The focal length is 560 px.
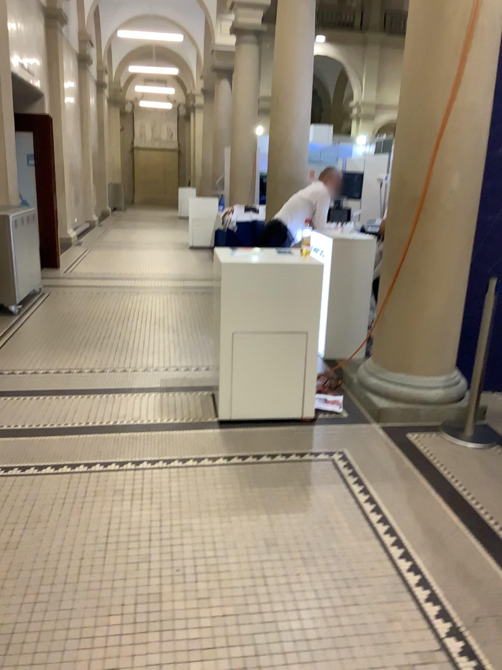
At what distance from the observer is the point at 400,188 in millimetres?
3336

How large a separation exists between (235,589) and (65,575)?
2.08 ft

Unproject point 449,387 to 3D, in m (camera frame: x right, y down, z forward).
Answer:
(1.30, 0.39, 3.63)

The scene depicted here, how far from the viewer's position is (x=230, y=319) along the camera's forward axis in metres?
3.20

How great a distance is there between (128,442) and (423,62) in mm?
2689

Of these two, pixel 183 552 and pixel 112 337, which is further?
pixel 112 337

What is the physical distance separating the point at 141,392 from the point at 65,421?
1.96ft

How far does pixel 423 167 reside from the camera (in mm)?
3230

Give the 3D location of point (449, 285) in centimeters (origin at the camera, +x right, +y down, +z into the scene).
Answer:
(123, -26, 345)

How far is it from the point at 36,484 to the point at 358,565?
153 centimetres

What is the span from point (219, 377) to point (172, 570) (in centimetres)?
134

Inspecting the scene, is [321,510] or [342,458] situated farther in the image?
[342,458]

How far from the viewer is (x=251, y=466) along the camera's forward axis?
2.93 m

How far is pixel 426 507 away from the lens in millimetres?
2619

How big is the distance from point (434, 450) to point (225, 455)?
1.19 meters

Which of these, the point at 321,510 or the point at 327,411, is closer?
the point at 321,510

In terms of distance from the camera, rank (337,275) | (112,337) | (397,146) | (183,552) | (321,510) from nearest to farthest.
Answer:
(183,552), (321,510), (397,146), (337,275), (112,337)

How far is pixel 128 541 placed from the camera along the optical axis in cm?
228

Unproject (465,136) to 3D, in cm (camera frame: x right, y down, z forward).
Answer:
(123, -110, 320)

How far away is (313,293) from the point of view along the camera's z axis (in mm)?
3238

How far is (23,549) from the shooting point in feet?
7.24

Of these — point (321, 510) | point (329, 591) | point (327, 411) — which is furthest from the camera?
point (327, 411)

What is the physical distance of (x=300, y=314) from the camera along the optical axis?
3258 millimetres
